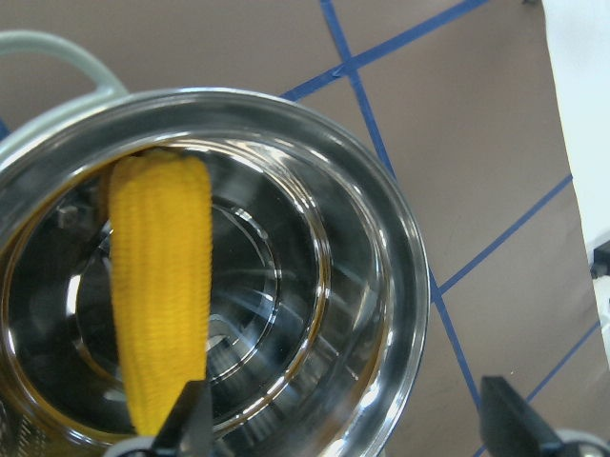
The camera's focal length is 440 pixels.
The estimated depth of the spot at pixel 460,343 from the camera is 19.1 inches.
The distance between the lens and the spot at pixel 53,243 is 10.3 inches.
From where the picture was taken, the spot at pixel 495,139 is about 17.7 inches away.
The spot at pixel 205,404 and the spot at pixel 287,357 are 7.4 inches apart.
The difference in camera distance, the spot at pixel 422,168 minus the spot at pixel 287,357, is 3.5 inches.
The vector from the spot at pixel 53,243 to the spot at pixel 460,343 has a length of 16.0 inches.
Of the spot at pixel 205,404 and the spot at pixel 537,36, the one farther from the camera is the spot at pixel 537,36.
